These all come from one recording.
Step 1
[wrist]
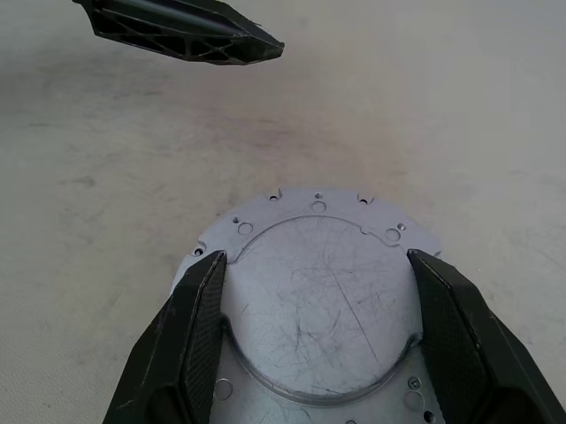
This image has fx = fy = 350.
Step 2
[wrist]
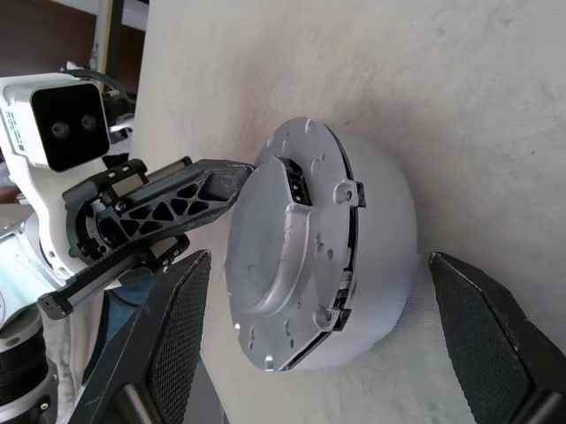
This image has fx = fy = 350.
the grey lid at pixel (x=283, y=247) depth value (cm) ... 10
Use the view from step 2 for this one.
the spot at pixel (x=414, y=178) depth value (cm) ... 12
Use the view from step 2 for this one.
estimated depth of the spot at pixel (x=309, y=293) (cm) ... 9
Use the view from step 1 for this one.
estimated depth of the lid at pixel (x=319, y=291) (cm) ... 10
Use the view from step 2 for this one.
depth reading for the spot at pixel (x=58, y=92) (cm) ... 16
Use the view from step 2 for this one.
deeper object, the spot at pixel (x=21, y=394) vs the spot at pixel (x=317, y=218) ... spot at pixel (x=21, y=394)
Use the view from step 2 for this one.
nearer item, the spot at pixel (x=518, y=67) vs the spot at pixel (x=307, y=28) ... spot at pixel (x=518, y=67)
